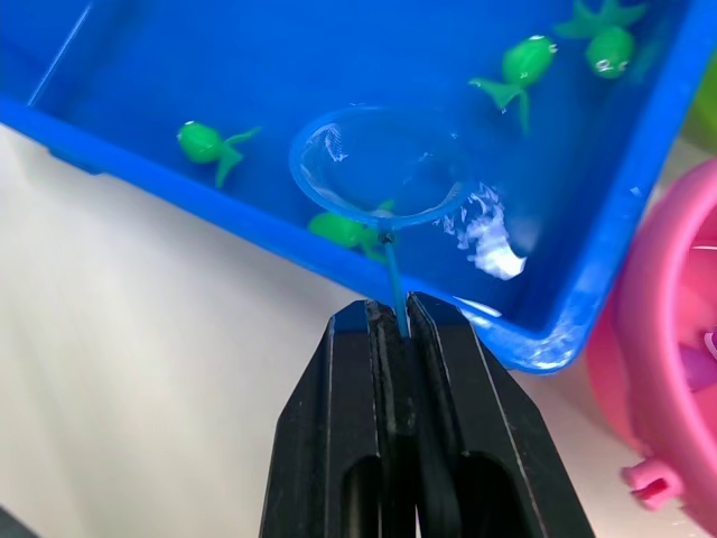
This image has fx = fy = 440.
Camera-wise, point (657, 454) or point (110, 271), which is closer?
Point (657, 454).
Looking at this photo, what's the depth of point (168, 420)?
Approx. 220 mm.
So how far away from us is point (197, 287) in this picture?
Approx. 230 mm.
what is distance of point (253, 368) to the camera
Approx. 214 mm.
Which is closer to where the photo was taken from, point (341, 348) or point (473, 215)?
Point (341, 348).
How much distance lies between point (253, 368) and point (197, 287), point to point?
Approx. 53 mm.
Kindly provide the distance between point (657, 454) and point (473, 215).
Approx. 107 mm.
